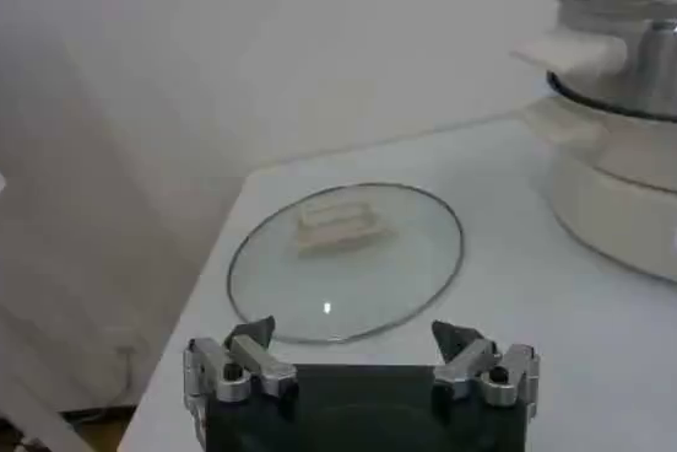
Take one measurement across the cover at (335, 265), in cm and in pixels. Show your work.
Real span ≈ 27.7 cm
Endpoints: (230, 301), (458, 225)
Span in pixels = √((458 - 230)² + (301 - 225)²) = 240 px
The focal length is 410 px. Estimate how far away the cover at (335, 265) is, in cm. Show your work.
Distance = focal length × real span / span in pixels = 410 × 27.7 / 240 = 47.3 cm
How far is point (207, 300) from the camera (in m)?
0.475
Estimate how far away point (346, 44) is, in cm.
62.4
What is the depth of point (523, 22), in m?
0.583
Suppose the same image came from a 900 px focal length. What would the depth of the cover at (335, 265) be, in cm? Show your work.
Distance = focal length × real span / span in pixels = 900 × 27.7 / 240 = 103.9 cm
